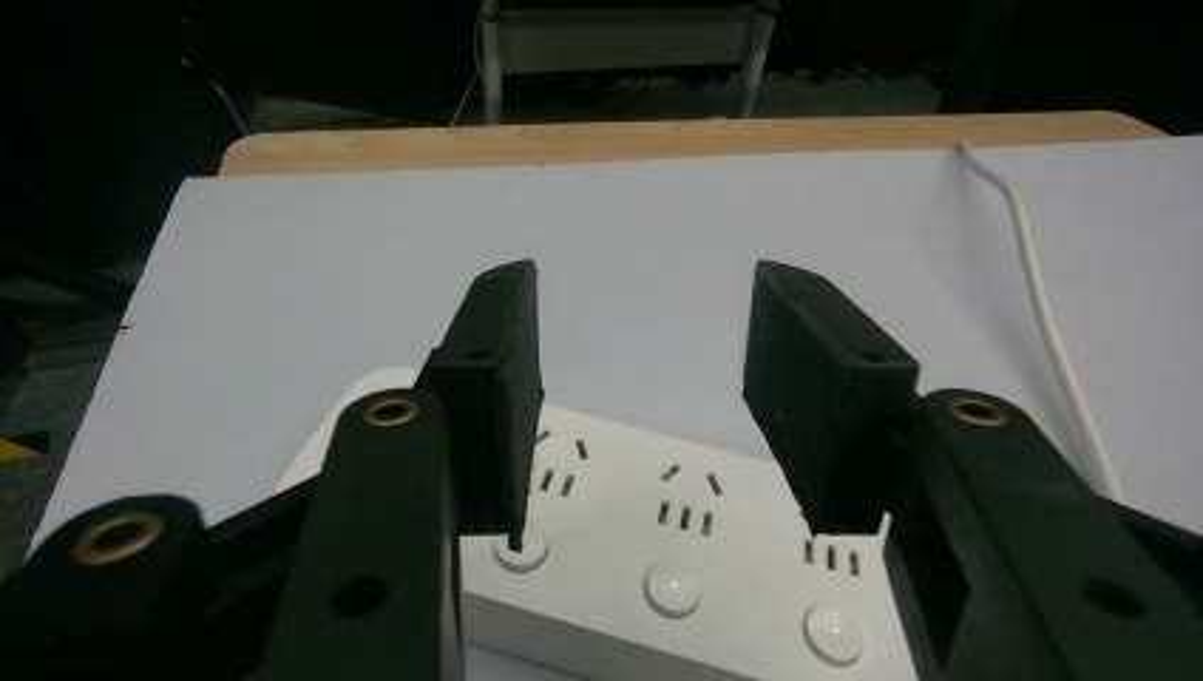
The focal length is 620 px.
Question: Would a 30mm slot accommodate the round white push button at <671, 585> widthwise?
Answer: Yes

